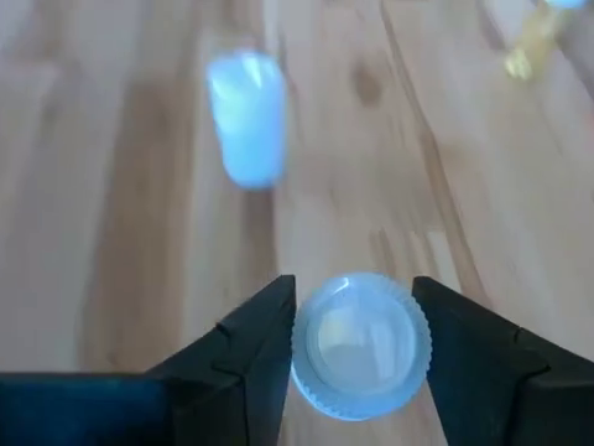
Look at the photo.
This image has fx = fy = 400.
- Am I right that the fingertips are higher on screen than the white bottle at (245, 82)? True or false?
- False.
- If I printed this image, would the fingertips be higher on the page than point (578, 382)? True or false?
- True.
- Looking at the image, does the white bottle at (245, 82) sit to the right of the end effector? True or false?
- false
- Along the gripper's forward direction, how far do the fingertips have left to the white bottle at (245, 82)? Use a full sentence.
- The forward distance from the fingertips along the gripper's axis to the white bottle at (245, 82) is 85 millimetres.
